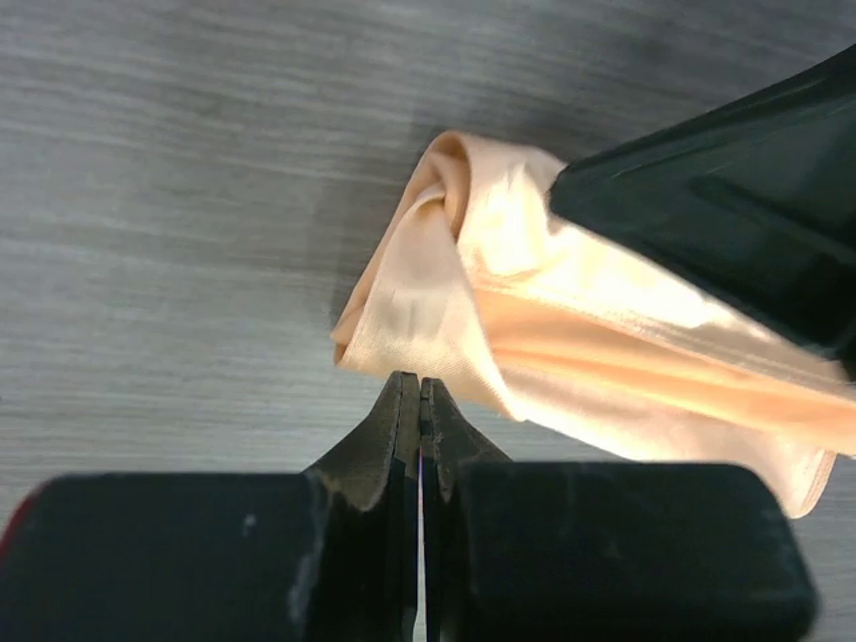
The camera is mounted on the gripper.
end effector tip to the cloth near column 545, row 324 distance (m)	0.06
